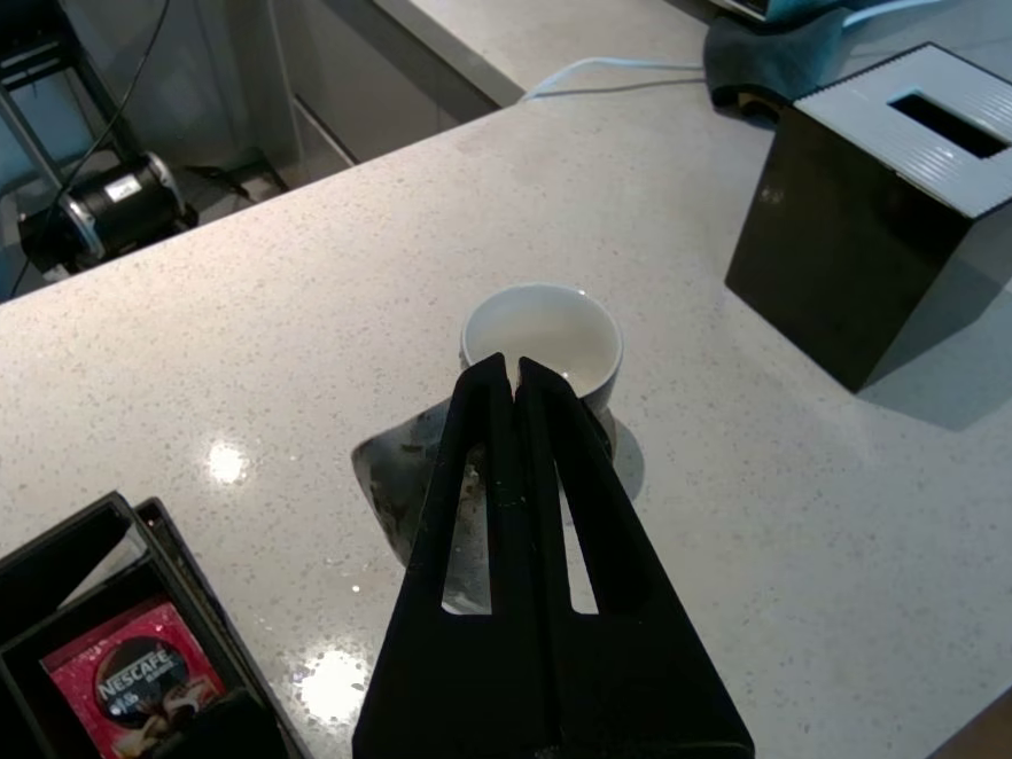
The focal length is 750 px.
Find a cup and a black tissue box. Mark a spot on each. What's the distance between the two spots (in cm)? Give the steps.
Cup: pixel (540, 322), depth: about 43.7 cm
Black tissue box: pixel (928, 170), depth: about 40.9 cm
Offset in the image plane: about 22.7 cm
Depth offset = 43.7 - 40.9 = 2.8 cm
Straight-line distance = sqrt(offset in the image plane^2 + depth offset^2) = sqrt(22.7^2 + 2.8^2) = 22.9 cm
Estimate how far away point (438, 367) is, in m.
0.536
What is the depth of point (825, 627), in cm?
41.9
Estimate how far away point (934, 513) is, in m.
0.459
